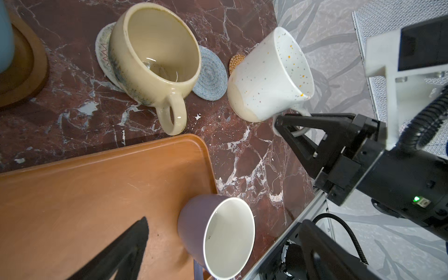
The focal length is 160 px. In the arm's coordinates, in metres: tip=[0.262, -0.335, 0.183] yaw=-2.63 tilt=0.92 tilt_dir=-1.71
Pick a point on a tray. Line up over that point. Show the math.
Tray: pixel (70, 203)
Where the gripper would land: (146, 200)
Offset right in the picture ≈ -0.080 m
Offset up in the picture ≈ 0.003 m
Picture right, in the arm's axes = (cos(yaw), sin(yaw)) = (cos(-2.63), sin(-2.63)) = (-0.872, -0.490)
Picture up, in the arm's axes = (-sin(yaw), cos(yaw)) = (0.490, -0.872)
Move = offset right × picture right + offset up × picture up = -0.080 × (-0.872, -0.490) + 0.003 × (0.490, -0.872) = (0.071, 0.037) m
Goal = tip + move = (0.262, -0.335) + (0.071, 0.037) = (0.333, -0.298) m
Distance to move = √(0.071² + 0.037²) = 0.080 m
Lined up before moving (within 0.02 m)? 0.080 ≥ 0.02, so no
